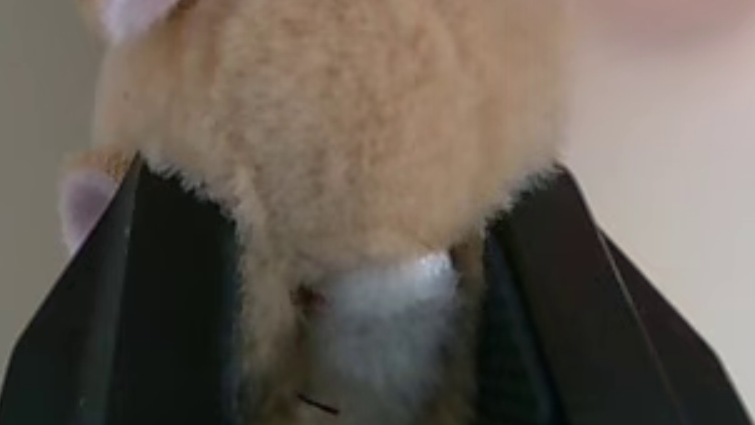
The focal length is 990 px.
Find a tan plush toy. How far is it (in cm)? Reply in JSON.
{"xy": [321, 73], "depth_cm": 7.0}
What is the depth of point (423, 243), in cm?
7.1
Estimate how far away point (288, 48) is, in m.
0.070
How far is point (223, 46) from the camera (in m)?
0.072
